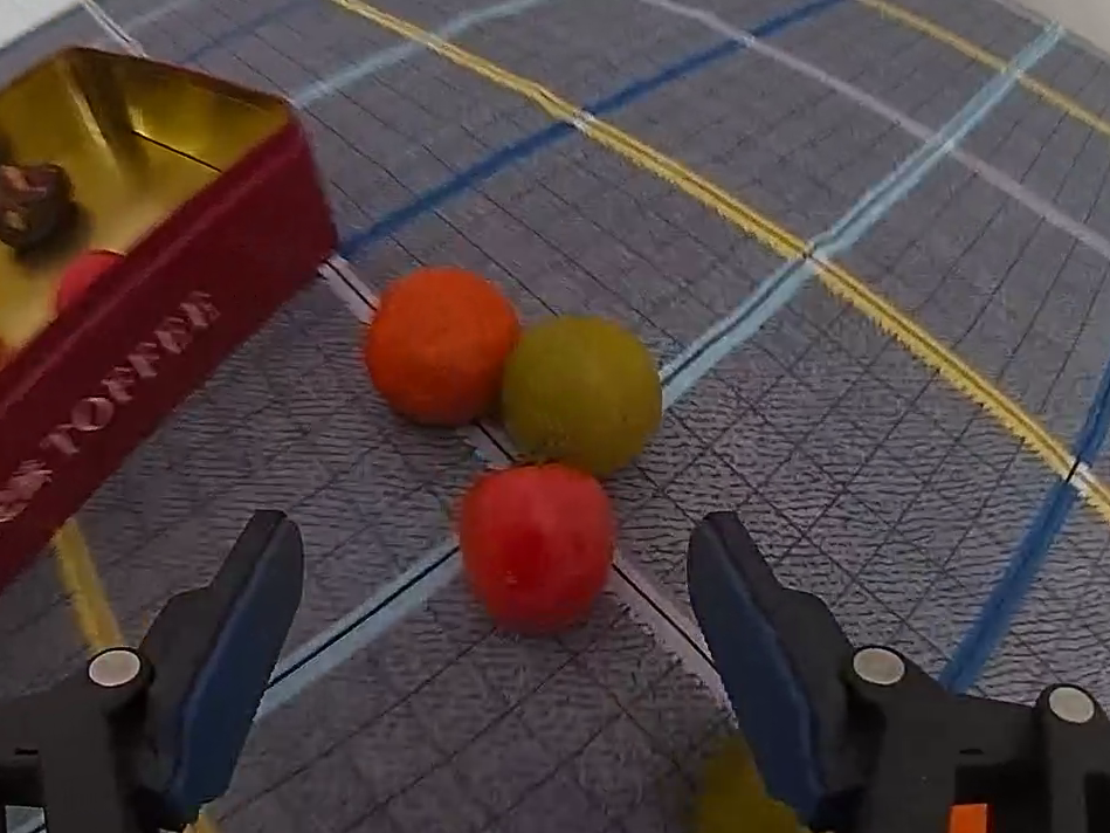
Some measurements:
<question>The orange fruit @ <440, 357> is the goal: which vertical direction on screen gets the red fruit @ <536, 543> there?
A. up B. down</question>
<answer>A.</answer>
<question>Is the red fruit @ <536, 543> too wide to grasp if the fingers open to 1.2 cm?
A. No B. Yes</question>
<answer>B.</answer>
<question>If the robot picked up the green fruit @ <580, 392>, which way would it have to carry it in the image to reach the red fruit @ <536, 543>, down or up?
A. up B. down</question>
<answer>B.</answer>
